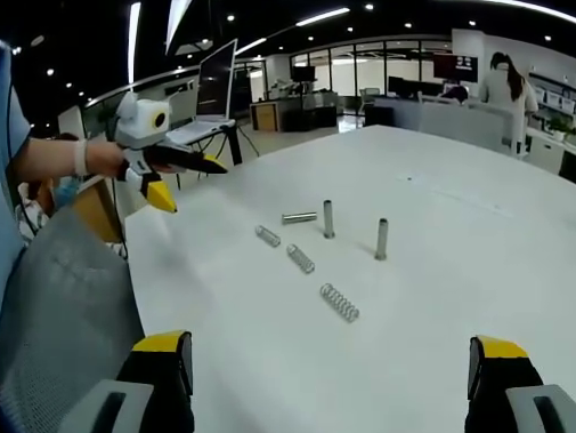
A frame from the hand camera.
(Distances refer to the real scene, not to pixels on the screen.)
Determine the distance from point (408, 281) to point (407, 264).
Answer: 0.032 m
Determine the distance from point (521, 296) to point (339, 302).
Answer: 0.242 m
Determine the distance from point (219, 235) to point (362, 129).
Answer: 0.918 m
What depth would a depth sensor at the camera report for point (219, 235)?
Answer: 0.411 m
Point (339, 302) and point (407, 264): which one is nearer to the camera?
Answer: point (339, 302)
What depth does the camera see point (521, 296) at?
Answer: 0.183 m
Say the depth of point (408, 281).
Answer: 0.256 m
